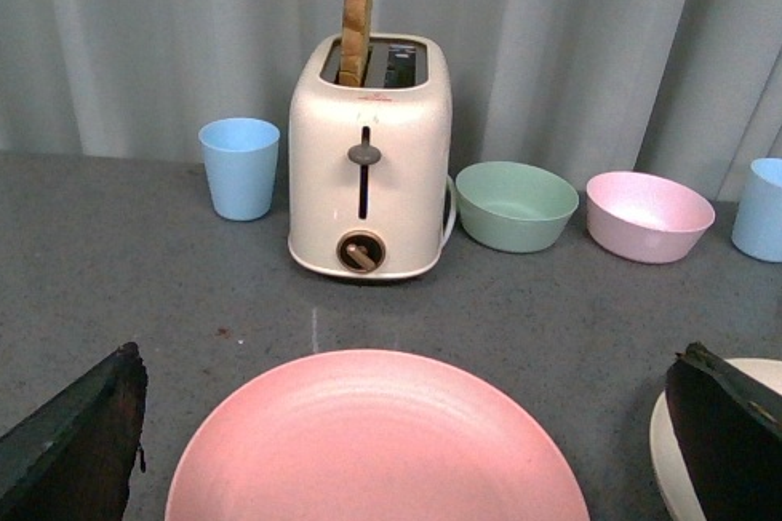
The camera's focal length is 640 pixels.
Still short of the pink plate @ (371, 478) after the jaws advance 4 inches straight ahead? yep
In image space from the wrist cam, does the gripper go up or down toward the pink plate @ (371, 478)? down
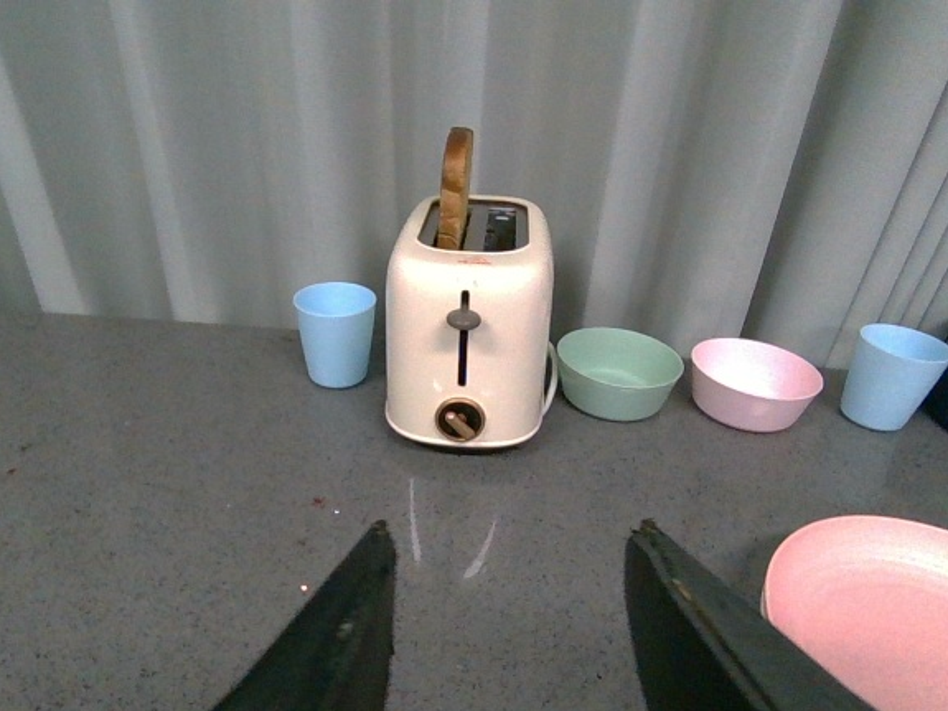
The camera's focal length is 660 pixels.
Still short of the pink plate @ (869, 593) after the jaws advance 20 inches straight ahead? nope
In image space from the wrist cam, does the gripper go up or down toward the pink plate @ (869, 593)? down
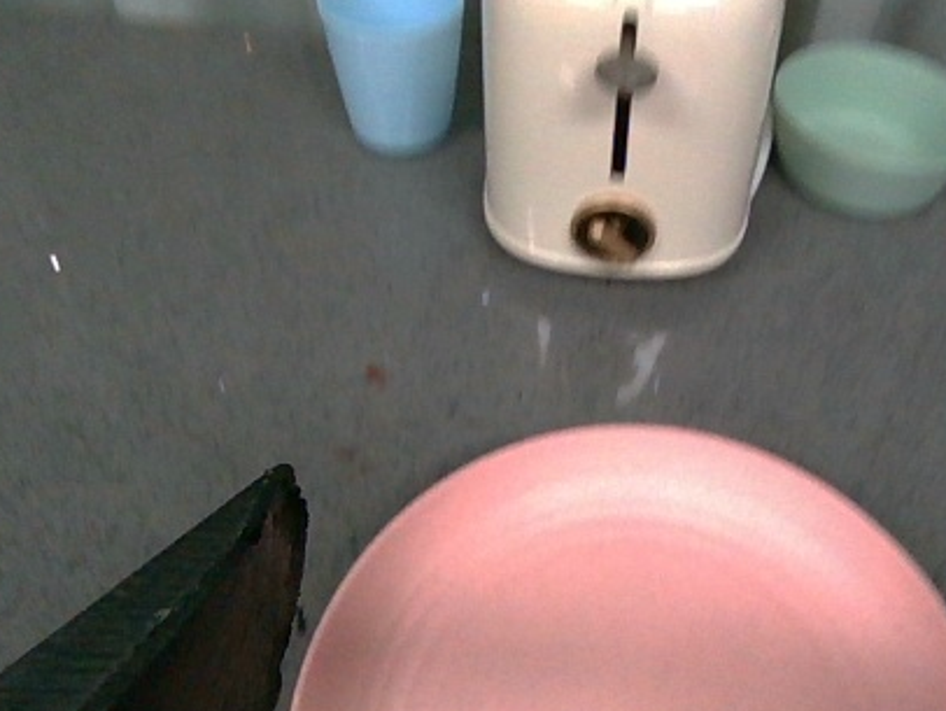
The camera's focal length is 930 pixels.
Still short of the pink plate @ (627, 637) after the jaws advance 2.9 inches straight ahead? yep
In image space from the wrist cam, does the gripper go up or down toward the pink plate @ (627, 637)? down
